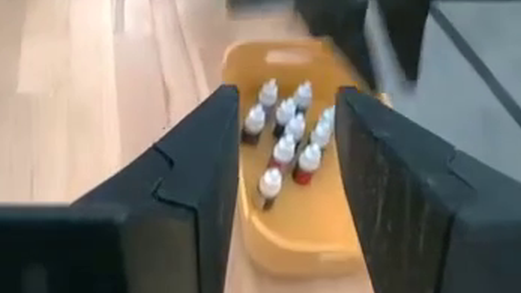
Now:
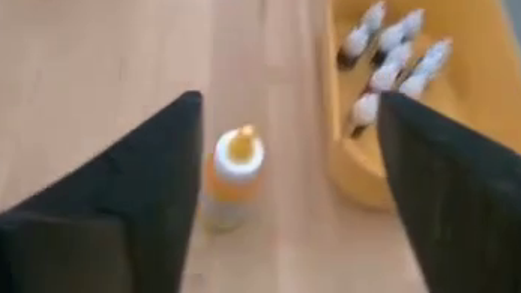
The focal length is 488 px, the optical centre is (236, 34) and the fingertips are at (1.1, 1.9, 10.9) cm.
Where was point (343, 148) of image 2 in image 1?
[252, 224]
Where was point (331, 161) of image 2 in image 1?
[245, 238]
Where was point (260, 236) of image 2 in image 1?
out of view
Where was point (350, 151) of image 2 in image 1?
[257, 227]
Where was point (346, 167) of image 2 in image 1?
[258, 242]
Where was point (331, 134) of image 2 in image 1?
[242, 212]
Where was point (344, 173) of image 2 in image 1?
[258, 248]
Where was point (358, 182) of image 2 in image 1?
[269, 255]
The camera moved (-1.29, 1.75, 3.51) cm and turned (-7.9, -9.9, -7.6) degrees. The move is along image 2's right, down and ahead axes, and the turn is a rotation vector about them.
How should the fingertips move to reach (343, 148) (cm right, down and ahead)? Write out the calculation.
Same point in image 1: (252, 224)
Lens distortion: small
Corrected for the turn = (252, 224) rotated by (7.9, 9.9, 7.6) degrees = (315, 158)
Parallax in x = 315 - 343 = -28 px
Pixels from centre = 315 - 236 = 79 px
Depth = (focal length · move right - pixels from centre · move ahead) / parallax = (488 · (-1.29) - 79 · 3.51) / (-28) = (-629.52 - 277.29) / (-28) = -906.81 / (-28) = 32.4 cm
Right of the camera = (x - centre x) · depth / focal length = (343 - 236) · 32.4 / 488 = 7.1 cm
Down from the camera = (y - centre y) · depth / focal length = (148 - 34) · 32.4 / 488 = 7.6 cm
From the fingertips = (right, down, depth) - fingertips = (7.1, 7.6, 32.4) - (1.1, 1.9, 10.9) = (6.0, 5.7, 21.5) cm
Would the fingertips close on that exact spot? no
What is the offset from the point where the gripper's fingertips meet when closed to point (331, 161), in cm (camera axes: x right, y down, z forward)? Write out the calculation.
Same point in image 1: (245, 238)
Lens distortion: small
Corrected for the turn = (245, 238) rotated by (7.9, 9.9, 7.6) degrees = (306, 170)
Parallax in x = 306 - 331 = -25 px
Pixels from centre = 306 - 236 = 70 px
Depth = (focal length · move right - pixels from centre · move ahead) / parallax = (488 · (-1.29) - 70 · 3.51) / (-25) = (-629.52 - 245.7) / (-25) = -875.22 / (-25) = 35.0 cm
Right of the camera = (x - centre x) · depth / focal length = (331 - 236) · 35.0 / 488 = 6.8 cm
Down from the camera = (y - centre y) · depth / focal length = (161 - 34) · 35.0 / 488 = 9.1 cm
From the fingertips = (right, down, depth) - fingertips = (6.8, 9.1, 35.0) - (1.1, 1.9, 10.9) = (5.7, 7.2, 24.1) cm
Would the fingertips close on that exact spot? no
